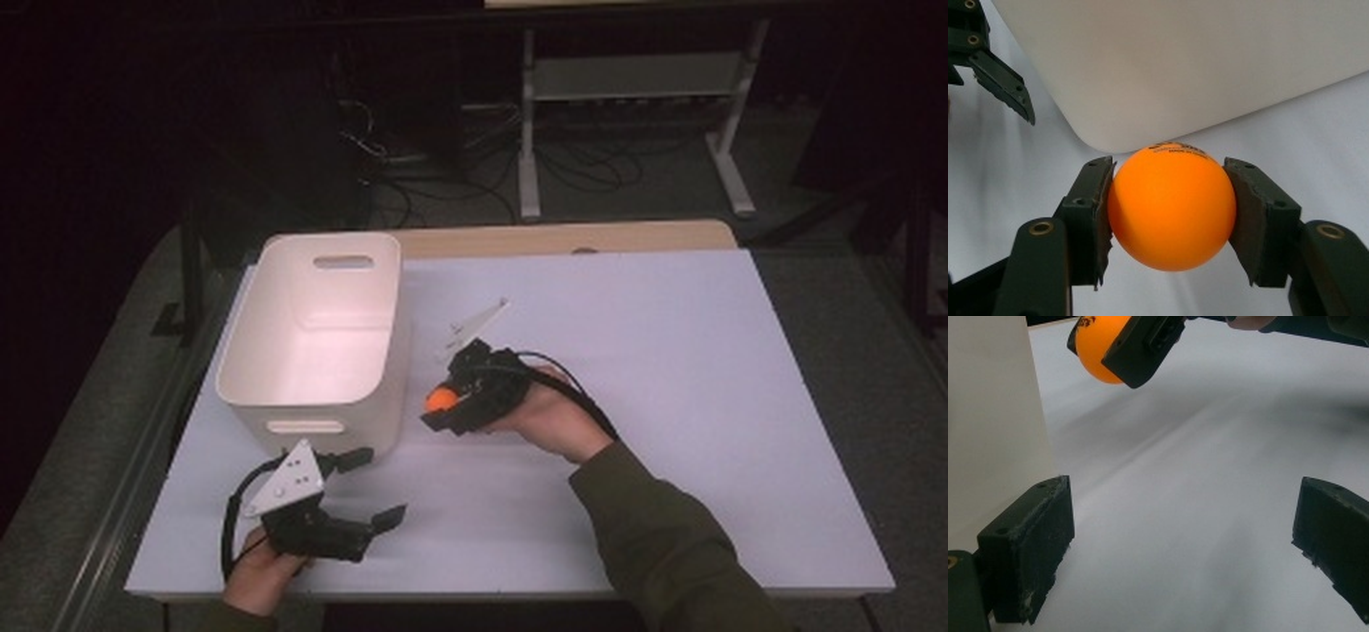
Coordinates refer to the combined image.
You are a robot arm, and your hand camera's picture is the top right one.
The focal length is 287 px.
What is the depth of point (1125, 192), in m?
0.07
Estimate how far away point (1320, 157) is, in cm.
18.0
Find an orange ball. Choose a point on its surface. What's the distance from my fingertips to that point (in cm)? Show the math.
Where the fingertips would meet: at (1162, 174), depth ≈ 11.2 cm
Orange ball: at (1170, 208), depth ≈ 6.6 cm
Forward = object depth − fingertip depth = 6.6 − 11.2 = -4.6 cm
Right of the fingertips ≈ -0.2 cm
Down from the fingertips ≈ 0.5 cm
Distance = √(forward² + right² + down²) = √((-4.6)² + (-0.2)² + 0.5²) = 4.6 cm
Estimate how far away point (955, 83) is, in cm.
18.4
